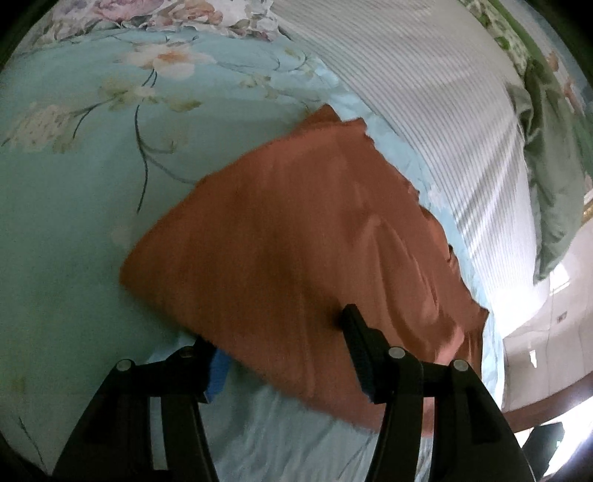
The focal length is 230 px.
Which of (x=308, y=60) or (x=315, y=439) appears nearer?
(x=315, y=439)

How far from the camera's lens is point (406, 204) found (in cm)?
24.3

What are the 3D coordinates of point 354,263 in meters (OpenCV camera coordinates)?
(0.044, 0.010, 0.158)

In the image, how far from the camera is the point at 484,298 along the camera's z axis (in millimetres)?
482

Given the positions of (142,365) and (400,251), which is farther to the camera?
(400,251)

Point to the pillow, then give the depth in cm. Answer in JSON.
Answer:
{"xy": [426, 92], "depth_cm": 28.3}

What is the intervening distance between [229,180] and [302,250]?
5.8 cm

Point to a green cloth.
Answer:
[549, 166]

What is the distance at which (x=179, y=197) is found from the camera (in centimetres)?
11.4

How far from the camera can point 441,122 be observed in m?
0.31

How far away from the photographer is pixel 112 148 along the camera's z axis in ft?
0.30

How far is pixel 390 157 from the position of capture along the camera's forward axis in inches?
12.42

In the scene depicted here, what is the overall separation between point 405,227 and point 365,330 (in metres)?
0.17

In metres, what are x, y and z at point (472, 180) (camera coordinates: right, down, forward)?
(0.375, -0.143, 0.352)

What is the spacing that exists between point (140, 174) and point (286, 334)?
117 mm

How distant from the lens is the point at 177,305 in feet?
0.28

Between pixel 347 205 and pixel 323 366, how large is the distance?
120 millimetres

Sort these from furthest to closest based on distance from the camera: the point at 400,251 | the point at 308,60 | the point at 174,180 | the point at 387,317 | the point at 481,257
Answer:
the point at 481,257
the point at 308,60
the point at 400,251
the point at 387,317
the point at 174,180

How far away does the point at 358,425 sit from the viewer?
0.12m

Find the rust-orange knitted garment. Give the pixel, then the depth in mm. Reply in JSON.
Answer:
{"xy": [297, 237], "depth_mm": 133}
